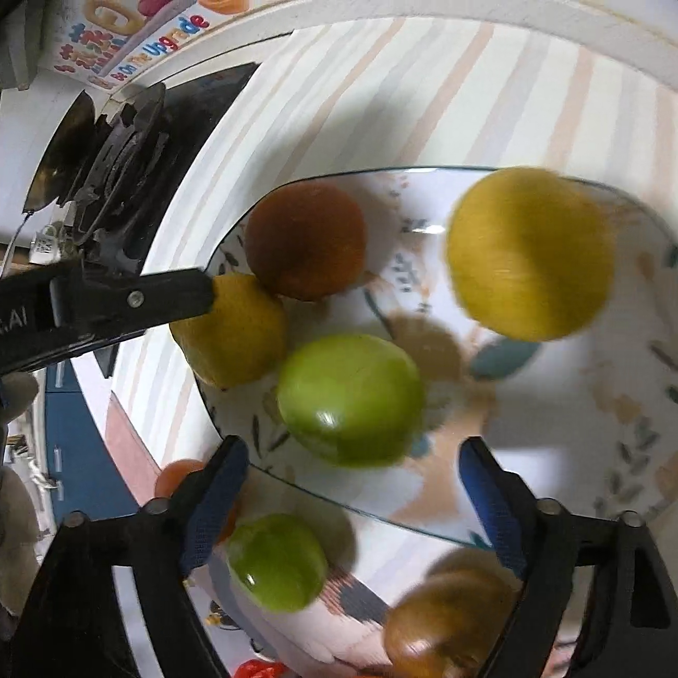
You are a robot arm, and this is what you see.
What distance separates the green apple at (351, 399) from the camera, in centimetres? -> 10.9
how wide the green apple at (351, 399) is, in centimetres? -> 5.8
